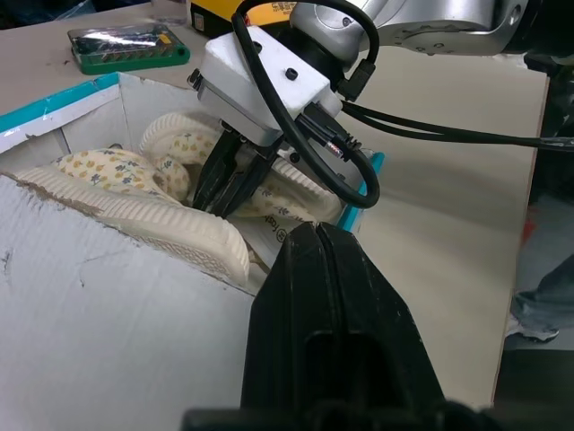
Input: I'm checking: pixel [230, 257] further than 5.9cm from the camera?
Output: yes
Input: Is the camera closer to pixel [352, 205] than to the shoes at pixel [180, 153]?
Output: yes
